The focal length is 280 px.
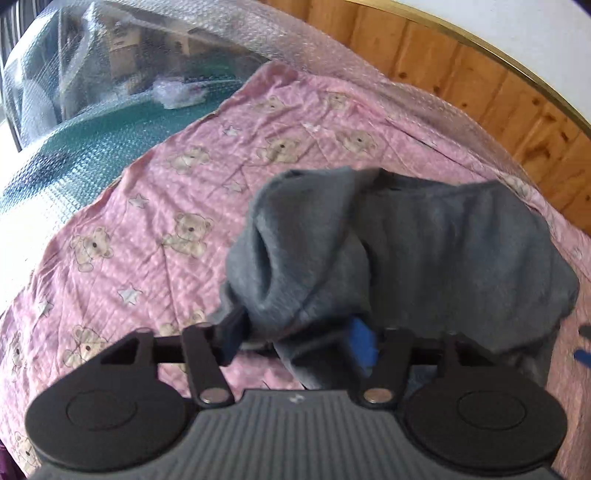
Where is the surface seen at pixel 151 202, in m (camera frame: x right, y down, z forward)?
(-0.177, -0.057, 0.297)

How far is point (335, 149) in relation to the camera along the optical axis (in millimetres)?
380

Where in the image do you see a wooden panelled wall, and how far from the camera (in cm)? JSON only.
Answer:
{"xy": [480, 85], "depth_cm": 33.4}

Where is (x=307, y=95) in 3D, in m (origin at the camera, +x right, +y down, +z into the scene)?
(0.015, -0.273, 0.437)

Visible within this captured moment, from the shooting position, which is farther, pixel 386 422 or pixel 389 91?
pixel 389 91

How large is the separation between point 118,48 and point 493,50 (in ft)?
2.240

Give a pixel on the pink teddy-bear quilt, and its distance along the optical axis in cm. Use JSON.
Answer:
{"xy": [155, 236], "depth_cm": 27.7}

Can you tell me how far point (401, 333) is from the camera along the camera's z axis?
0.095 metres

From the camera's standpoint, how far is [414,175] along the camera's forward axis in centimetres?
38.0

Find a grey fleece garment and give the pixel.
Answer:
(436, 259)

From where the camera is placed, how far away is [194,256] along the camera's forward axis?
10.79 inches

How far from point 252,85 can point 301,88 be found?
90mm

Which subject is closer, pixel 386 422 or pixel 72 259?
pixel 386 422

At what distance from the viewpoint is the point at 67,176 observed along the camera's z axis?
12.21 inches

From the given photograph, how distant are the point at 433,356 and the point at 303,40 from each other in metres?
0.430

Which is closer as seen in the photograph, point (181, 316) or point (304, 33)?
point (181, 316)

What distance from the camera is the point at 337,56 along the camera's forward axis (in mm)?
345

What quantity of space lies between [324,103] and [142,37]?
0.397 meters

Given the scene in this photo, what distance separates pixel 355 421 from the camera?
0.168 feet

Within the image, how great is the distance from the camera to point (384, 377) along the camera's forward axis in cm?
6.7
